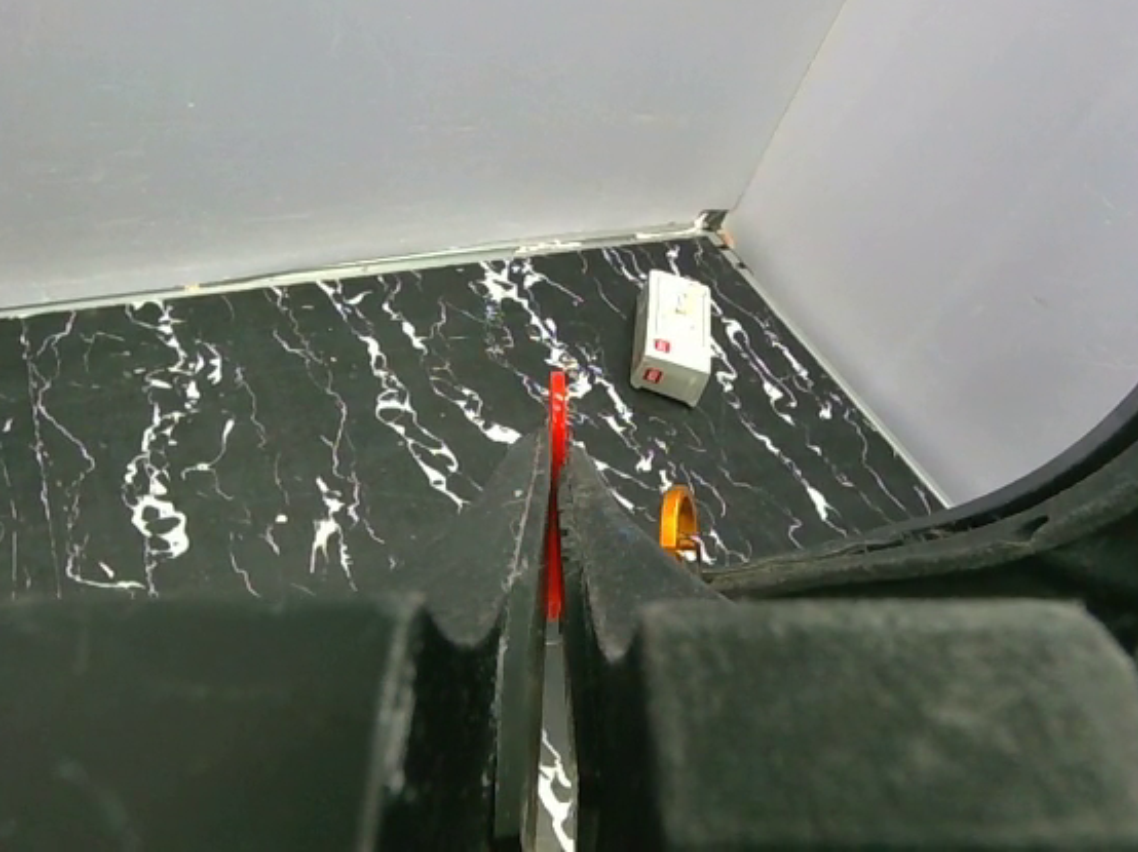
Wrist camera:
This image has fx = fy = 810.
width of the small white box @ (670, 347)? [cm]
6.0
